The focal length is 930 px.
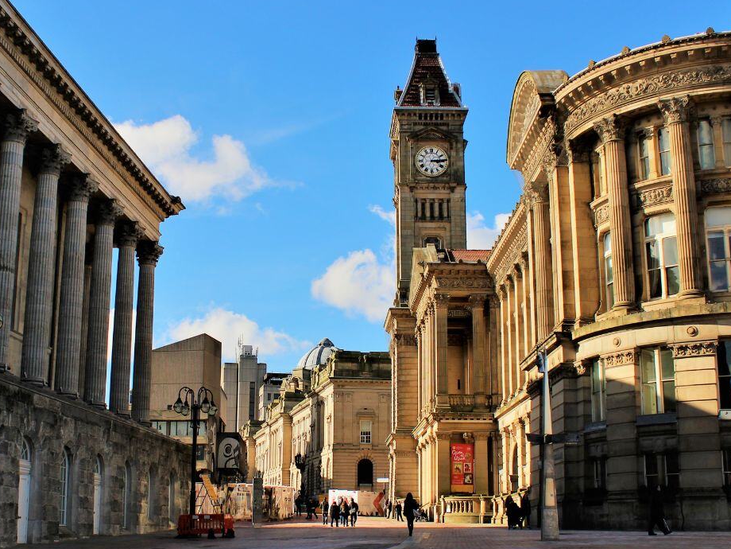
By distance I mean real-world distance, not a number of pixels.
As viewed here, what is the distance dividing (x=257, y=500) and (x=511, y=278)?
30.8m

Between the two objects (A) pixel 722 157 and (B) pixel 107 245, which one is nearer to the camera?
(A) pixel 722 157

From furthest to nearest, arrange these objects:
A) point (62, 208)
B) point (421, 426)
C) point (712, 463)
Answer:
point (421, 426) → point (62, 208) → point (712, 463)

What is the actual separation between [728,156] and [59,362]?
2914 cm

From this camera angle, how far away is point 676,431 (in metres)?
35.0

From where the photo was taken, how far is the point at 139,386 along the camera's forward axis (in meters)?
50.8

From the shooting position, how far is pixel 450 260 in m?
76.8

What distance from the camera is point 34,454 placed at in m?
32.9

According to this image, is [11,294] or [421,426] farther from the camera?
[421,426]

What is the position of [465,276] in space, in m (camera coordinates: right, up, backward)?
(7.76, -0.18, -73.48)

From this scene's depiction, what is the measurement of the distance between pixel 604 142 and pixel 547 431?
562 inches

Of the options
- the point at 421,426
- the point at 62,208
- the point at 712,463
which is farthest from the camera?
the point at 421,426

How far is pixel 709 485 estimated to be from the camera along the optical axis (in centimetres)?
3411

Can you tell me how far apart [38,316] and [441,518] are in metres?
35.3

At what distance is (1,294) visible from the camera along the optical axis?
107 ft

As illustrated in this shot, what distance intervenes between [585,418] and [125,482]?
2154 centimetres

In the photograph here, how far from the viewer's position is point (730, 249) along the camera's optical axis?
36.7m

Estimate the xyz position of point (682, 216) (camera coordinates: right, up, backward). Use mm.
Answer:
(12099, 2189, -36582)

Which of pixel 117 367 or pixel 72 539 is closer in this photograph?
pixel 72 539

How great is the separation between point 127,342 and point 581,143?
25072mm

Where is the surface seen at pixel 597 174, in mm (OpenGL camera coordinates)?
(9939, 4263, -40799)

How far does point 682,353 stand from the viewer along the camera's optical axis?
3540 centimetres

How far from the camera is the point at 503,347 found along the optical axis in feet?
213
